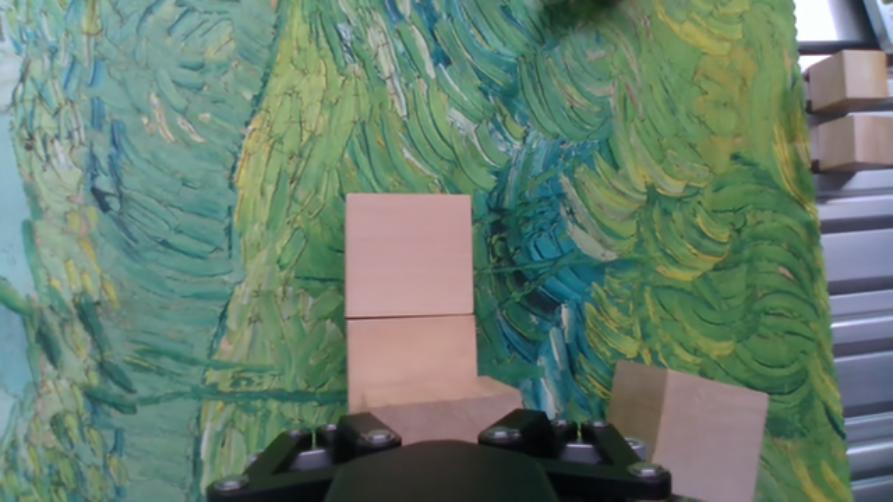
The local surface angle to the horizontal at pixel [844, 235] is 1°.
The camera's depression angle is 79°.
